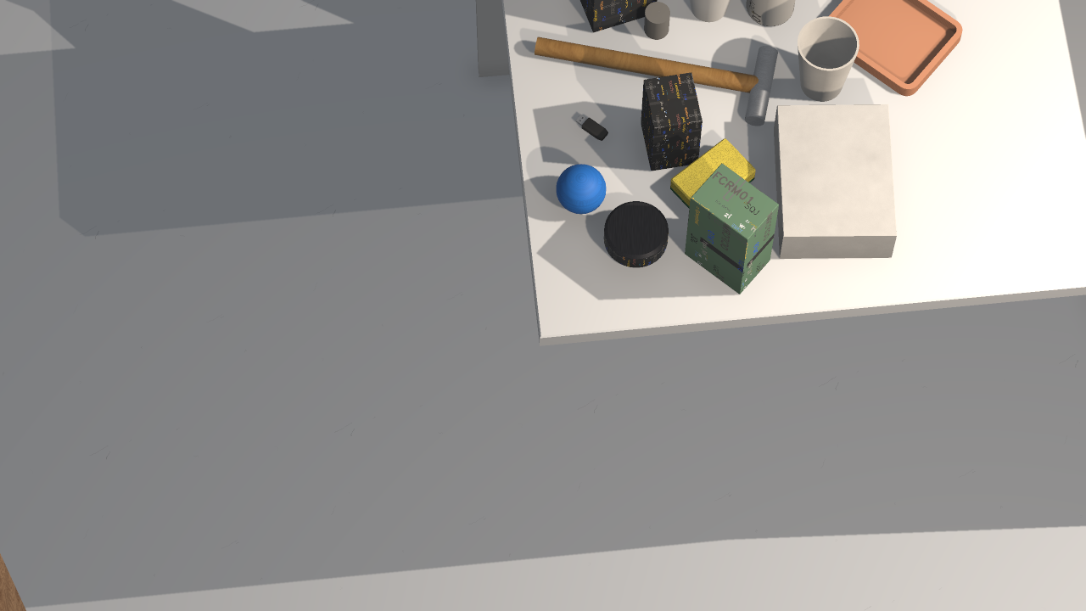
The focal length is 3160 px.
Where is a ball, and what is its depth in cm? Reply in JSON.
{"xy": [580, 188], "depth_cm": 416.6}
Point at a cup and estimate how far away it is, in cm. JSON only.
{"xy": [825, 56], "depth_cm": 429.2}
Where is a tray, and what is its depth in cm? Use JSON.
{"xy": [900, 39], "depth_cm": 432.7}
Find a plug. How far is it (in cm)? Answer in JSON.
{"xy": [592, 127], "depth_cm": 426.2}
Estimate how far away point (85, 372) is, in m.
5.149
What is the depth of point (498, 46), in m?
5.282
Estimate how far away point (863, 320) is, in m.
5.190
